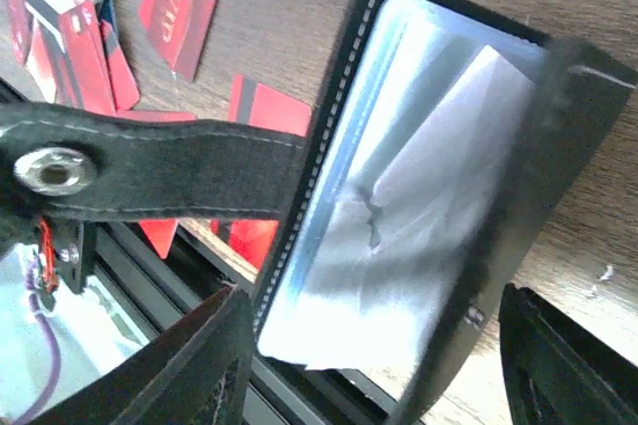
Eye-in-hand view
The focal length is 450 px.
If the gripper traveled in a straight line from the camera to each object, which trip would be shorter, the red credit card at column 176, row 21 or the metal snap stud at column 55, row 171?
the metal snap stud
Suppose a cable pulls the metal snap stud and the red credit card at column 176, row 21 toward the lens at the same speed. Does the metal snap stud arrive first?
yes
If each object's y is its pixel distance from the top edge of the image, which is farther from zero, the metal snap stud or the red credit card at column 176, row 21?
the metal snap stud
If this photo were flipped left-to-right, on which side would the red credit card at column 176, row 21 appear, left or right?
right
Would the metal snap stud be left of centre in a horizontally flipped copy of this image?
no
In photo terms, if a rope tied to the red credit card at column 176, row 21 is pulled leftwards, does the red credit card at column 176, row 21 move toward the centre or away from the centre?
away from the centre
